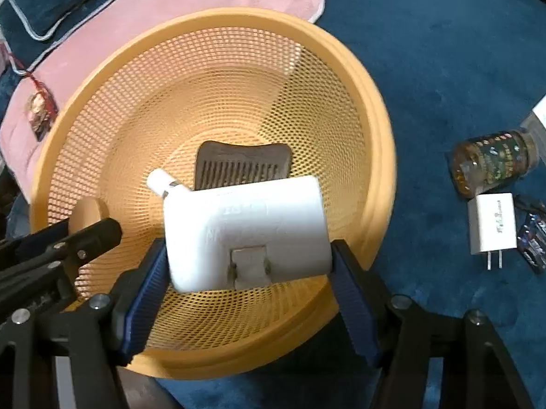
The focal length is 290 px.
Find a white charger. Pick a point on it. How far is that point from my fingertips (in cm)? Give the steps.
Where the fingertips would meet: at (248, 255), depth: about 12.9 cm
White charger: at (245, 225), depth: about 10.5 cm
Forward = object depth - fingertip depth = 10.5 - 12.9 = -2.4 cm
Right of the fingertips: about -0.1 cm
Down from the fingertips: about -1.9 cm
Straight-line distance = sqrt(forward^2 + right^2 + down^2) = sqrt((-2.4)^2 + (-0.1)^2 + (-1.9)^2) = 3.1 cm
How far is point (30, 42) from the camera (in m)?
0.479
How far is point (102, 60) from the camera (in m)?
0.429
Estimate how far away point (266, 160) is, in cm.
25.6
